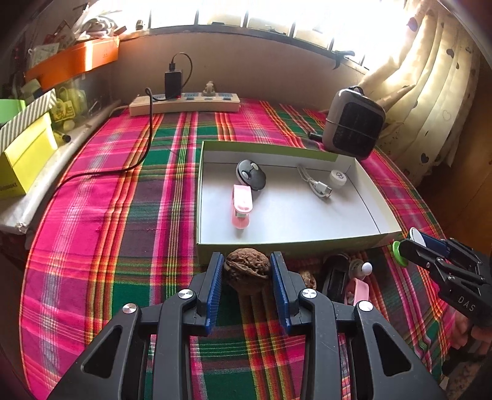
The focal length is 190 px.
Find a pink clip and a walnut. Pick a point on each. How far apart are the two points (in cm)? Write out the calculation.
Pink clip: at (241, 193), depth ~ 18.9 cm
Walnut: at (246, 268), depth ~ 10.6 cm
Offset in the image plane ~ 5.0 cm
Depth offset = 18.9 - 10.6 = 8.3 cm
Distance = sqrt(offset in the image plane**2 + depth offset**2) = sqrt(5.0**2 + 8.3**2) = 9.7 cm
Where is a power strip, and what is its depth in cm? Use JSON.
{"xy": [190, 102], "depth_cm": 34.9}
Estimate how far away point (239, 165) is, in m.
0.214
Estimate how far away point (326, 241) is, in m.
0.153
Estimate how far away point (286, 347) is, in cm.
12.2
